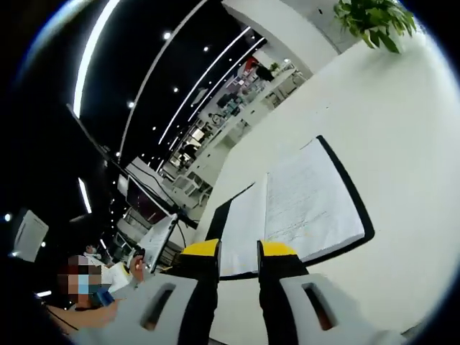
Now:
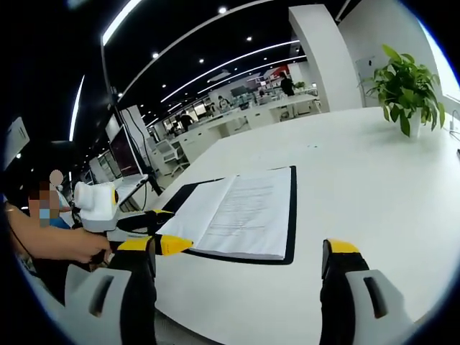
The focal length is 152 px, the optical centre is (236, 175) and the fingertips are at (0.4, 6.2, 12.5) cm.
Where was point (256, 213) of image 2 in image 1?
[310, 201]
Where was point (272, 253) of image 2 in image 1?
[352, 234]
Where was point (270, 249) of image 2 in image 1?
[348, 231]
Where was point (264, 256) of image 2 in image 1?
[345, 242]
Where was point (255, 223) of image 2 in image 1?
[315, 212]
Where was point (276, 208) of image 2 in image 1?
[328, 185]
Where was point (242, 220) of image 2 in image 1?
[299, 215]
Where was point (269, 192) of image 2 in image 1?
[311, 172]
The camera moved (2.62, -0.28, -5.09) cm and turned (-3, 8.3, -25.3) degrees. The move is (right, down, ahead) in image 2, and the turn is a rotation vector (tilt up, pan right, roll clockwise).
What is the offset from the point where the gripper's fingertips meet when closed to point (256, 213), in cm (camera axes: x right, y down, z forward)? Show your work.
Same point in image 1: (310, 201)
Lens distortion: too large to triangulate
Estimated depth ≈ 32.3 cm
Right of the camera ≈ 4.4 cm
Down from the camera ≈ 8.3 cm
From the fingertips = (right, down, depth) - fingertips = (4.4, 8.3, 32.3) - (0.4, 6.2, 12.5) = (4.0, 2.1, 19.8) cm
Between the fingers? no
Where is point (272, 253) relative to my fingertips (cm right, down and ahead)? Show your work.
Same point in image 1: (352, 234)
Lens distortion: too large to triangulate
Estimated depth ≈ 22.3 cm
Right of the camera ≈ 5.9 cm
Down from the camera ≈ 12.8 cm
From the fingertips = (right, down, depth) - fingertips = (5.9, 12.8, 22.3) - (0.4, 6.2, 12.5) = (5.5, 6.6, 9.8) cm
Between the fingers? no
